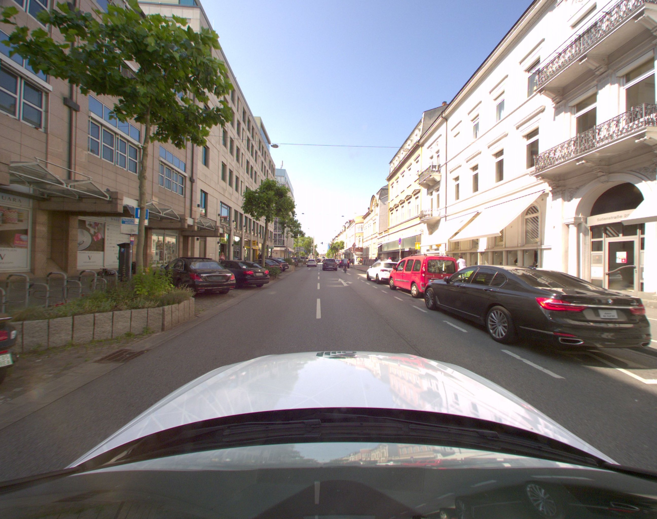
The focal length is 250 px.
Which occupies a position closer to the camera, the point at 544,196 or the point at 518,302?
the point at 518,302

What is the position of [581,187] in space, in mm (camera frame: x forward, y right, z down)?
(10563, 10669, -2984)

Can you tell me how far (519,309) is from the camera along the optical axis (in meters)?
4.29

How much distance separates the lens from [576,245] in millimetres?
10861

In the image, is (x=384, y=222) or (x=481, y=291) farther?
(x=384, y=222)

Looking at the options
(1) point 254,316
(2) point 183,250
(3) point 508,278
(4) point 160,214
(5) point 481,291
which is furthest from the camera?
(2) point 183,250

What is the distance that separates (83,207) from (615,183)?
2238 centimetres

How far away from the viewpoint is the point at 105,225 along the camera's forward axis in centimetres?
1432

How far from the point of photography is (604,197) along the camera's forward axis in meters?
10.3

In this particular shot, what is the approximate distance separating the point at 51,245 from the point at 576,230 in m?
24.4

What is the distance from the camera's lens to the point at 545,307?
3.90m

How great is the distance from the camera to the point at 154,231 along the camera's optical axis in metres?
18.5

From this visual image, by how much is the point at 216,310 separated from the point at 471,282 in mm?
7069

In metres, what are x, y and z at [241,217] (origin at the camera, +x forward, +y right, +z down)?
(38.67, -14.46, -6.30)

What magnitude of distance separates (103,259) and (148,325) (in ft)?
43.3

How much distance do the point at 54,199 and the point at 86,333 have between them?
1087cm

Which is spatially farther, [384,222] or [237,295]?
[384,222]

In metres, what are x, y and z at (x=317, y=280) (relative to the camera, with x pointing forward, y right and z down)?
(17.04, -1.06, 1.55)

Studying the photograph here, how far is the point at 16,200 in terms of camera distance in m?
10.1

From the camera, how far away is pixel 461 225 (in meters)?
17.2

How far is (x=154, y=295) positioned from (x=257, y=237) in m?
44.1

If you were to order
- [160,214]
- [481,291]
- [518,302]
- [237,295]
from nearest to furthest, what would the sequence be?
[518,302] < [481,291] < [237,295] < [160,214]

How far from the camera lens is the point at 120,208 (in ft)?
36.7
